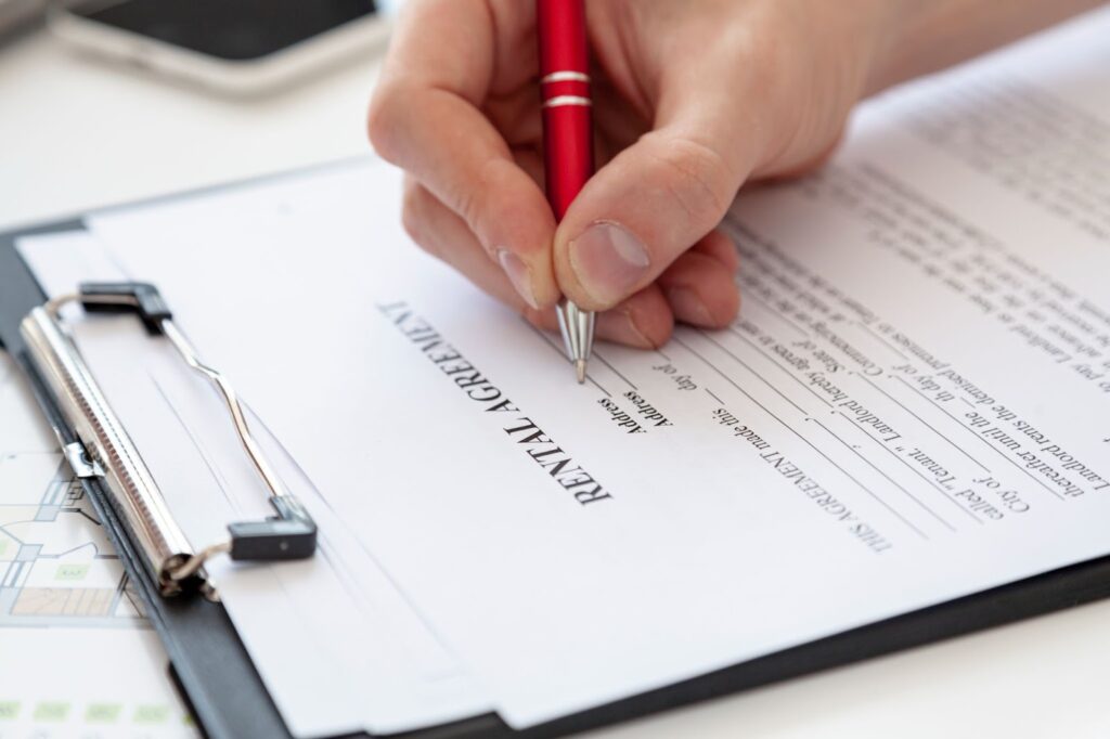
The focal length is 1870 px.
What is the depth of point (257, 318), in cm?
66.3
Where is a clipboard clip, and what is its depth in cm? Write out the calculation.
Pixel: (129, 459)
Opposite edges: (49, 302), (242, 559)
Apparent span = √((242 - 49)² + (559 - 302)²) = 321 px
Actual span ≈ 10.0 cm
Depth = focal length × actual span / apparent span = 1870 × 10.0 / 321 = 58.3 cm
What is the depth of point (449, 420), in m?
0.61
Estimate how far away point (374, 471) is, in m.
0.59
